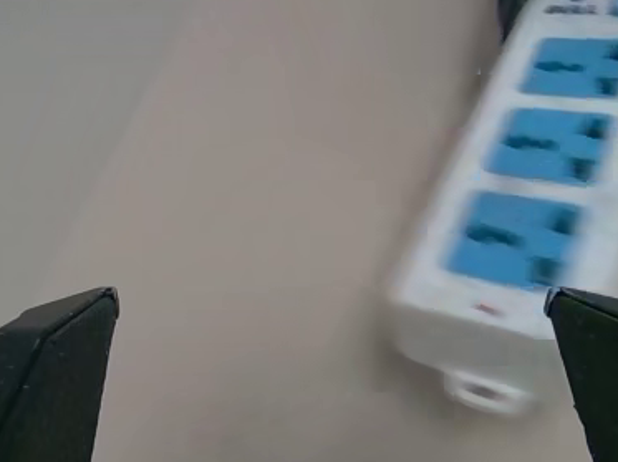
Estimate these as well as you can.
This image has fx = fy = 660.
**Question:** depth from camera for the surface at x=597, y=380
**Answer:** 9.1 cm.

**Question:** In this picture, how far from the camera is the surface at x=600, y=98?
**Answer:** 23.0 cm.

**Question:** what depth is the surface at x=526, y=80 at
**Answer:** 24.6 cm.

